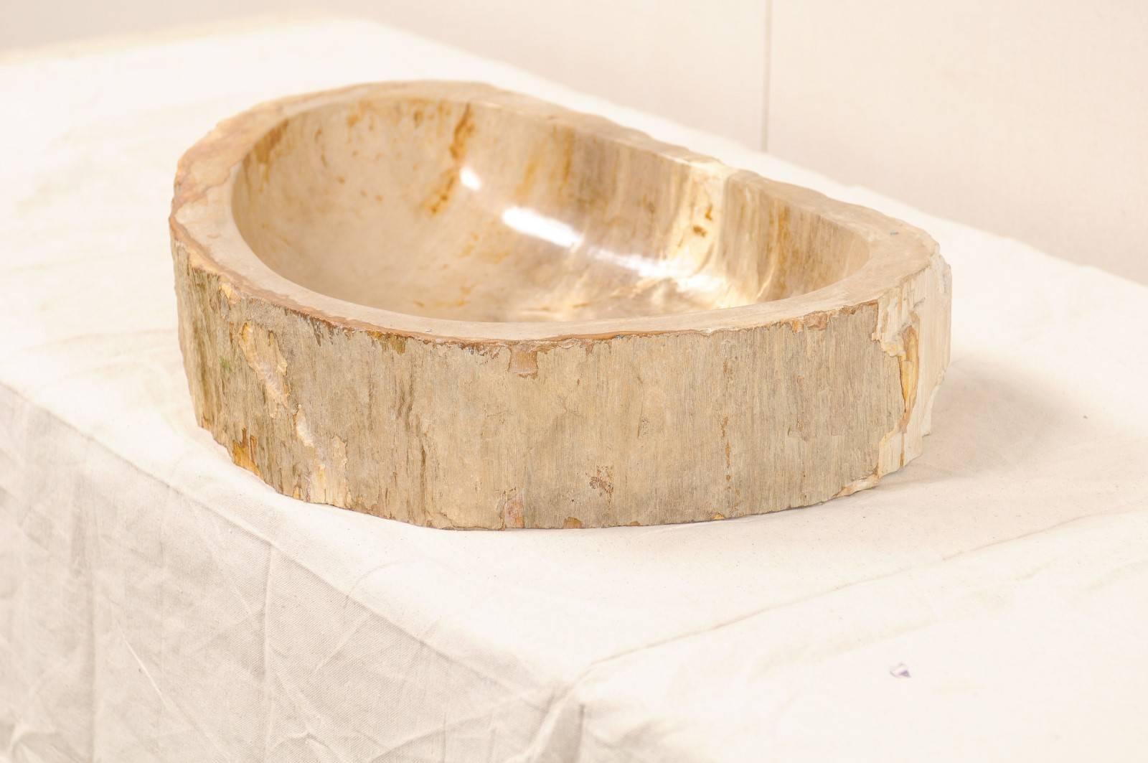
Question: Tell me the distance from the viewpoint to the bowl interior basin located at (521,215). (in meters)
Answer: 1.56 meters

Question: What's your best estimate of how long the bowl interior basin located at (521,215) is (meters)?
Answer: 0.41 meters

